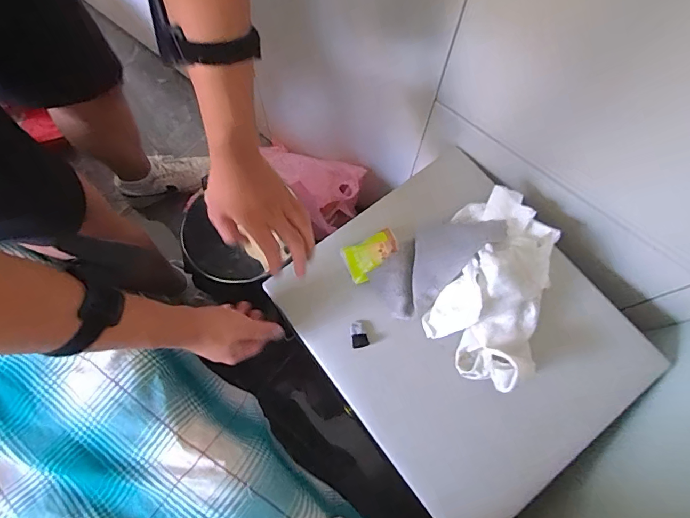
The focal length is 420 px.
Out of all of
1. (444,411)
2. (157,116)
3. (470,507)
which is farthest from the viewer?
(157,116)

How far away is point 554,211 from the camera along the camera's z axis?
0.578 m

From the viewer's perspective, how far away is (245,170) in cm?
45.4

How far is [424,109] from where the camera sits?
611 mm

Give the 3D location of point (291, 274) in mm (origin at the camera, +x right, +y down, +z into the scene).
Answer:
(-63, 18, 496)

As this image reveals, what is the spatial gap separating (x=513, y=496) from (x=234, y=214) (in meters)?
0.426

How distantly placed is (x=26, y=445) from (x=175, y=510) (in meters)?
0.185

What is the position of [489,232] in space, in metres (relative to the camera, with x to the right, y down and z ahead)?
(0.180, -0.033, 0.521)

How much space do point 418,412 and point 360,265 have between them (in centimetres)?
19.3

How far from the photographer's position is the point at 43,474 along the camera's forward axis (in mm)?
460

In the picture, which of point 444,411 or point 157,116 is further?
point 157,116

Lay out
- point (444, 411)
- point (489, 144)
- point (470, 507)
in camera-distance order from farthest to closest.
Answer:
point (489, 144)
point (444, 411)
point (470, 507)

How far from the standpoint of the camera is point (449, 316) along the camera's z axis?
20.14 inches

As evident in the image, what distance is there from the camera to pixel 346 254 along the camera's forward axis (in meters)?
0.551

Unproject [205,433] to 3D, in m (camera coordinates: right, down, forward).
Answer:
(-0.160, 0.201, 0.479)

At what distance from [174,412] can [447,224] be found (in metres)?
0.406

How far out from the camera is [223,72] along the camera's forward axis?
0.404m

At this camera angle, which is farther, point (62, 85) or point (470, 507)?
point (62, 85)

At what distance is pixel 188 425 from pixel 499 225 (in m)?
0.441

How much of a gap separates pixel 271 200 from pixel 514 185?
1.137ft

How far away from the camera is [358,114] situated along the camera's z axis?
2.328ft

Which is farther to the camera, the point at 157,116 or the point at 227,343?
the point at 157,116

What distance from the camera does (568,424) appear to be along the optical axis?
479 mm
